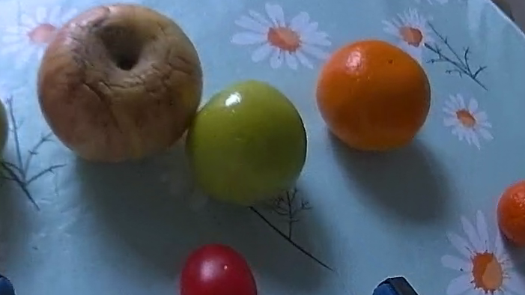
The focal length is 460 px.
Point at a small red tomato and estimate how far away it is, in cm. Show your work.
Location: (217, 282)
Edges: (179, 291), (254, 282)
Size in pixels = sqrt((254 - 179)^2 + (291 - 282)^2) = 76 px
Physical size: about 2.9 cm
Distance = focal length * physical size / size in pixels = 460 * 2.9 / 76 = 17.6 cm
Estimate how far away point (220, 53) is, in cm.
26.6
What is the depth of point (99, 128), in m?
0.175
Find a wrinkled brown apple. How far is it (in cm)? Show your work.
Location: (121, 73)
Edges: (37, 83), (201, 83)
Size in pixels = 201 - 37 = 164 px
Physical size: about 6.8 cm
Distance = focal length * physical size / size in pixels = 460 * 6.8 / 164 = 19.1 cm
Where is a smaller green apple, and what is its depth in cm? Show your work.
Location: (246, 144)
Edges: (190, 162), (303, 124)
Size in pixels = sqrt((303 - 190)^2 + (162 - 124)^2) = 119 px
Physical size: about 4.9 cm
Distance = focal length * physical size / size in pixels = 460 * 4.9 / 119 = 18.9 cm
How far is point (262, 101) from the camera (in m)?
0.183
